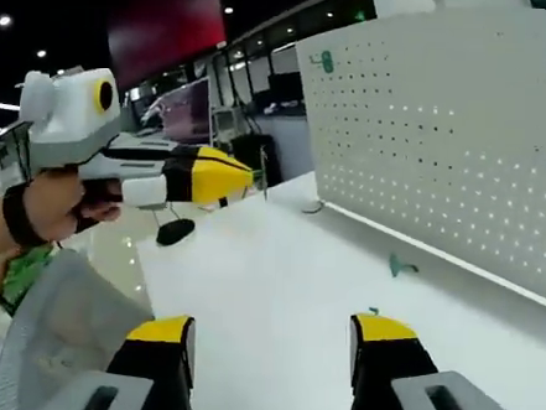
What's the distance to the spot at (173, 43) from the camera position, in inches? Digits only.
25.0
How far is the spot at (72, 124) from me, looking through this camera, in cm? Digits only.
13.3
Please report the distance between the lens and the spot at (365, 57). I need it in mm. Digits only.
352
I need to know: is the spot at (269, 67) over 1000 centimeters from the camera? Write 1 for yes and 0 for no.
0
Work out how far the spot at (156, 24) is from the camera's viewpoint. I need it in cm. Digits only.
62.3
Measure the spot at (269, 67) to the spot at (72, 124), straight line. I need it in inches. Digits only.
218.0
